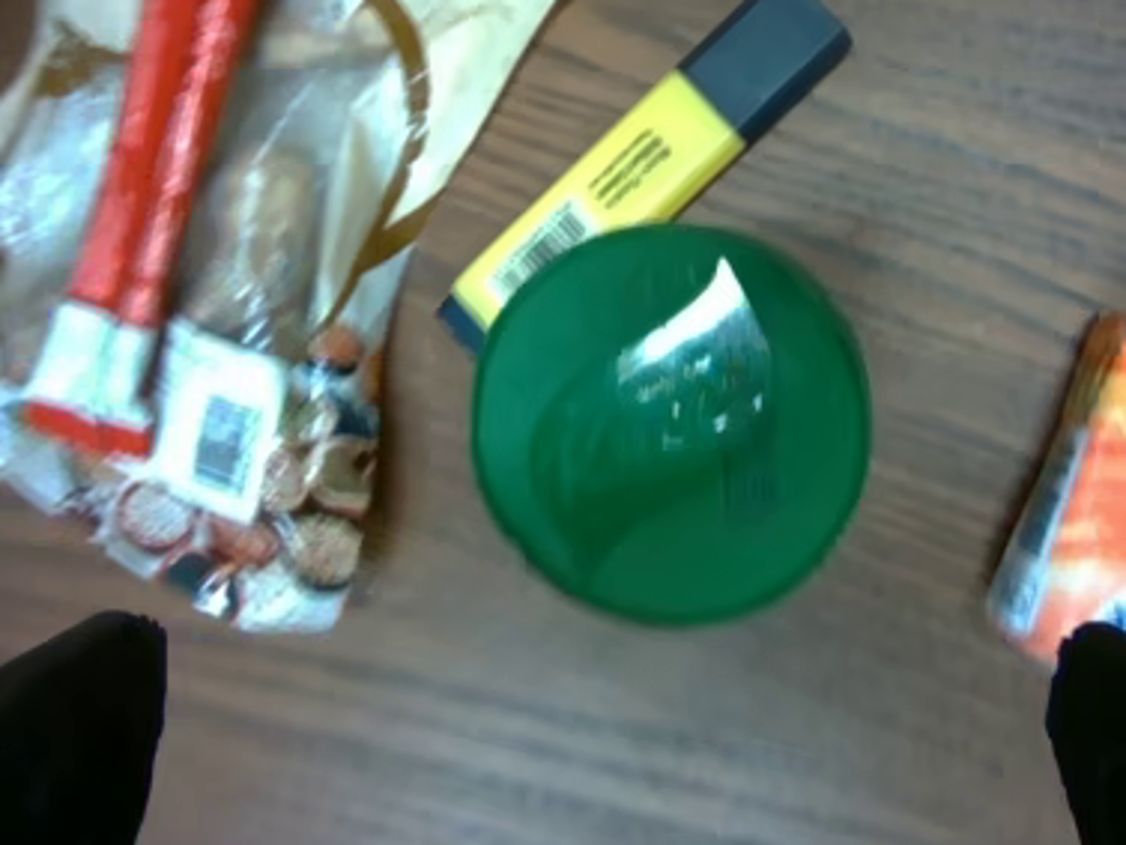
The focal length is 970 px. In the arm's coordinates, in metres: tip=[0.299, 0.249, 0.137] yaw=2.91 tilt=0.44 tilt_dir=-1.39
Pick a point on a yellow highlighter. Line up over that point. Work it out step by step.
Yellow highlighter: at (778, 46)
Going straight down, the gripper lands at: (681, 524)
Offset right in the picture ≈ 0.012 m
Offset up in the picture ≈ 0.091 m
Picture right, in the arm's axes = (cos(yaw), sin(yaw)) = (cos(2.91), sin(2.91)) = (-0.973, 0.230)
Picture up, in the arm's axes = (-sin(yaw), cos(yaw)) = (-0.230, -0.973)
Move = offset right * picture right + offset up * picture up = 0.012 * (-0.973, 0.230) + 0.091 * (-0.230, -0.973) = (-0.033, -0.086) m
Target = tip + move = (0.299, 0.249) + (-0.033, -0.086) = (0.266, 0.163) m
Length of the move = sqrt((-0.033)^2 + (-0.086)^2) = 0.092 m
Lined up before moving (within 0.02 m)? 0.092 >= 0.02, so no
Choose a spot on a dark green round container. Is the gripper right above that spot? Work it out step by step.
Dark green round container: at (703, 559)
Going straight down, the gripper lands at: (681, 524)
Offset right in the picture ≈ 0.003 m
Offset up in the picture ≈ -0.005 m
Picture right, in the arm's axes = (cos(yaw), sin(yaw)) = (cos(2.91), sin(2.91)) = (-0.973, 0.230)
Picture up, in the arm's axes = (-sin(yaw), cos(yaw)) = (-0.230, -0.973)
Move = offset right * picture right + offset up * picture up = 0.003 * (-0.973, 0.230) + (-0.005) * (-0.230, -0.973) = (-0.002, 0.006) m
Target = tip + move = (0.299, 0.249) + (-0.002, 0.006) = (0.297, 0.255) m
Length of the move = sqrt((-0.002)^2 + 0.006^2) = 0.006 m
Lined up (within 0.02 m)? 0.006 < 0.02, so yes
